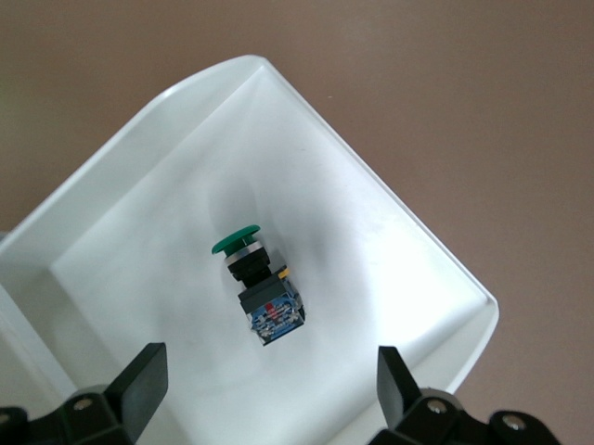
**Question:** Can you tell if the point at column 90, row 306 is more than 60 cm away from the camera? (Y/N)
**Answer:** N

**Question:** Pick the farther one: the point at column 82, row 257 or the point at column 92, row 152.
**Answer:** That's the point at column 92, row 152.

**Question:** Which is the more faraway one, the point at column 323, row 411 or the point at column 356, row 61?
**Answer:** The point at column 356, row 61.

**Question:** the depth at the point at column 141, row 215?
**Answer:** Maybe 29.3 cm.

**Question:** Could you estimate how far the point at column 223, row 160 is from the camera?
**Answer:** The depth is 28.7 cm.

